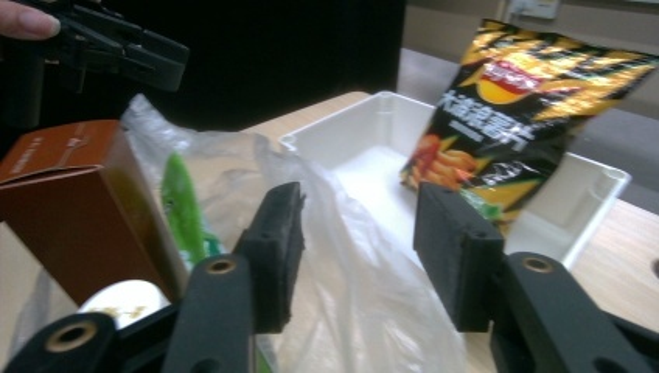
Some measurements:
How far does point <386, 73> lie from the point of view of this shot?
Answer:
137.5 centimeters
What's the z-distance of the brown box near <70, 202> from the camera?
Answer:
16.0 centimeters
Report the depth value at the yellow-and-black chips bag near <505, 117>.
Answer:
30.2 centimeters
